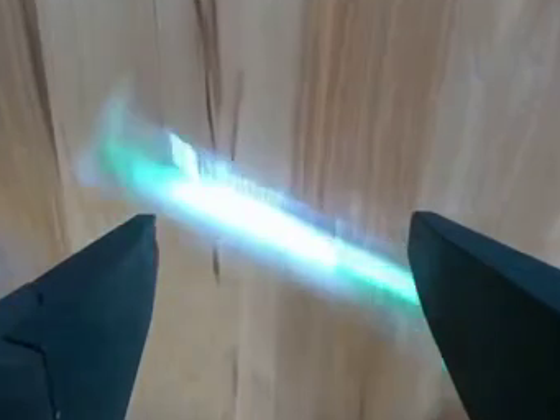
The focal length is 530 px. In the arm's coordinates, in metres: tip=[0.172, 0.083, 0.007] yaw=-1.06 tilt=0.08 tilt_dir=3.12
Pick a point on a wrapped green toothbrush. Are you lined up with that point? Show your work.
Wrapped green toothbrush: pixel (248, 215)
Where the gripper would land: (291, 203)
Offset right in the picture ≈ -0.010 m
Offset up in the picture ≈ -0.003 m
Picture right, in the arm's axes = (cos(yaw), sin(yaw)) = (cos(-1.06), sin(-1.06)) = (0.489, -0.872)
Picture up, in the arm's axes = (-sin(yaw), cos(yaw)) = (0.872, 0.489)
Move = offset right * picture right + offset up * picture up = -0.010 * (0.489, -0.872) + (-0.003) * (0.872, 0.489) = (-0.008, 0.007) m
Target = tip + move = (0.172, 0.083) + (-0.008, 0.007) = (0.164, 0.090) m
Length of the move = sqrt((-0.008)^2 + 0.007^2) = 0.011 m
Lined up (within 0.02 m)? 0.011 < 0.02, so yes
